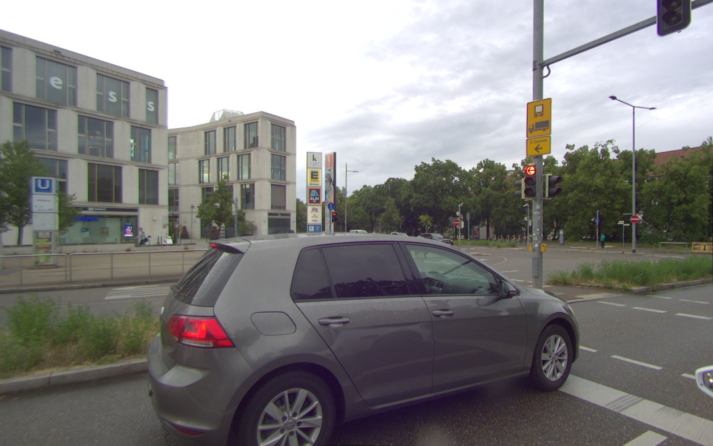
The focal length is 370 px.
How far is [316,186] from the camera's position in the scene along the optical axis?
39.4 metres

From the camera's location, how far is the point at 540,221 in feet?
172

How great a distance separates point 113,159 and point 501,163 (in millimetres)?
54082

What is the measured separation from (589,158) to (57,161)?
5919cm

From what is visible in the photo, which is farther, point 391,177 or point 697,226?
point 391,177

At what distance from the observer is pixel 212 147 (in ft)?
174

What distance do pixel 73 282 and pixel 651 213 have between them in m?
60.6

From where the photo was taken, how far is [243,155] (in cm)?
5331

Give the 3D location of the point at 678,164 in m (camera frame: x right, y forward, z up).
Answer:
(36.61, 41.90, 6.78)

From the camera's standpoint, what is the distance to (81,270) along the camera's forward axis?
562 inches

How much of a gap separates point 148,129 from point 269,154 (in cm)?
1564

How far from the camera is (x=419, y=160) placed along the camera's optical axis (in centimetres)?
6382

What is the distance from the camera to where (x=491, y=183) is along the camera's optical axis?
62.6m

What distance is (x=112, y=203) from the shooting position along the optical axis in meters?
34.1

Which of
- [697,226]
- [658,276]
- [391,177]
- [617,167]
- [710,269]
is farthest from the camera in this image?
[391,177]

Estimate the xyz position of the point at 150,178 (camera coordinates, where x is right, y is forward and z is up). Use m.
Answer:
(-21.27, 37.26, 4.61)

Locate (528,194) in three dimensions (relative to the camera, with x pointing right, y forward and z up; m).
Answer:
(30.34, 65.27, 5.27)

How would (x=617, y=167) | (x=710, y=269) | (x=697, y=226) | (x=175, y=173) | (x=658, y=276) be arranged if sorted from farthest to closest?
(x=175, y=173) → (x=617, y=167) → (x=697, y=226) → (x=710, y=269) → (x=658, y=276)

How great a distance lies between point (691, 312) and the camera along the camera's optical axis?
6830mm

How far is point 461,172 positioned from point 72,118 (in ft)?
167

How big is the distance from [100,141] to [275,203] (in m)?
21.0

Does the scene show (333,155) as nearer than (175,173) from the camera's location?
Yes

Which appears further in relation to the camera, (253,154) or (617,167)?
(617,167)
